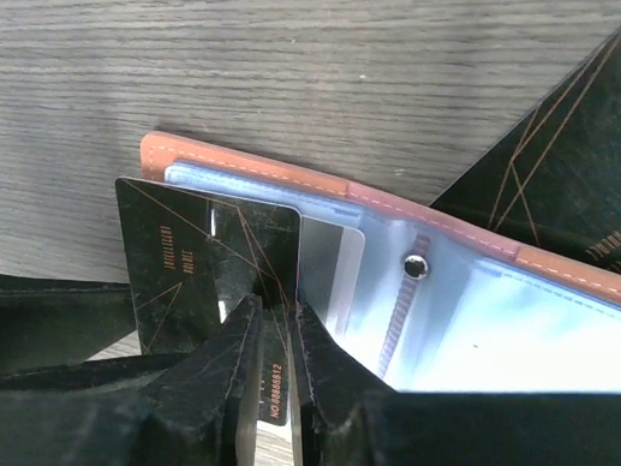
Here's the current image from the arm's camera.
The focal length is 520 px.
Depth check: is the surface at x=601, y=191 in front of the surface at x=154, y=126 from the camera's point of view?
Answer:
Yep.
Depth check: is the surface at x=285, y=389 in front of the surface at x=178, y=71 from the camera's point of view?
Answer:
Nope.
Depth check: is the surface at x=227, y=262 in front of the surface at x=559, y=332 from the camera's point of view?
Answer:
Nope.
Depth check: is the surface at x=171, y=351 in front of the card holder at x=553, y=332 from the camera's point of view?
Answer:
Nope.
How far is it from the card holder at x=553, y=332 over to the surface at x=285, y=389? Roughly is fine.
Answer:
I get 3 inches.
